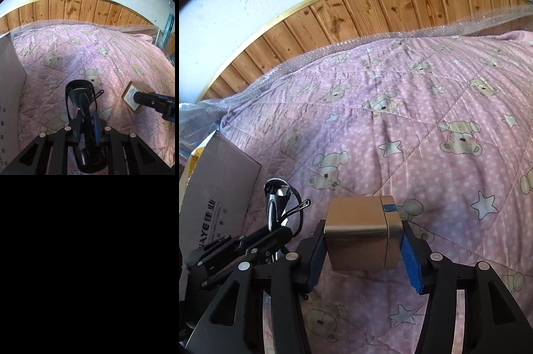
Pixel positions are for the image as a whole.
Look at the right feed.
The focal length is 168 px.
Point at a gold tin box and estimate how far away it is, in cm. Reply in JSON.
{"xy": [361, 232], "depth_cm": 10.2}
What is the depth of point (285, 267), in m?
0.066
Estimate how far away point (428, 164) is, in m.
0.173
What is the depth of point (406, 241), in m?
0.097
